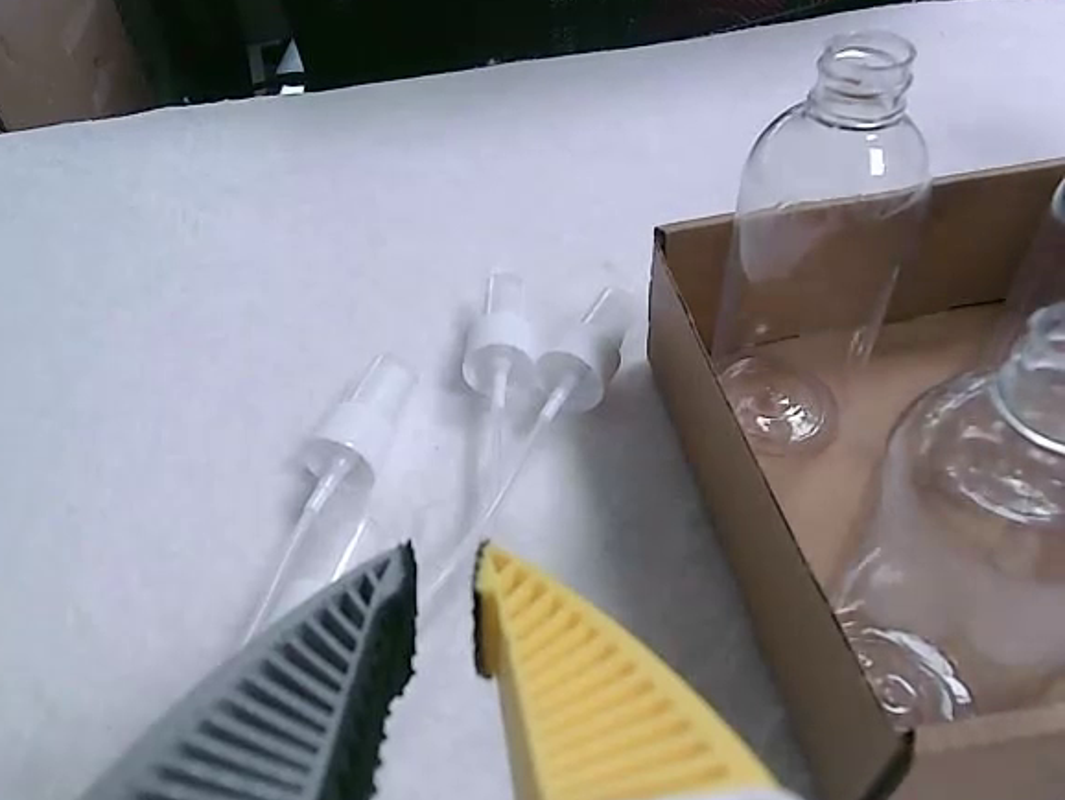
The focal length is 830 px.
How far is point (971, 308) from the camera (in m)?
0.282
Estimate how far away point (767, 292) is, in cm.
21.5
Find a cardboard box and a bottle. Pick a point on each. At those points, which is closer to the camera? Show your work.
Cardboard box: pixel (984, 764), depth ≈ 14.9 cm
Bottle: pixel (813, 266), depth ≈ 20.2 cm
Comparison: 14.9 < 20.2
Closer: cardboard box
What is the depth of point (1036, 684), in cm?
19.3
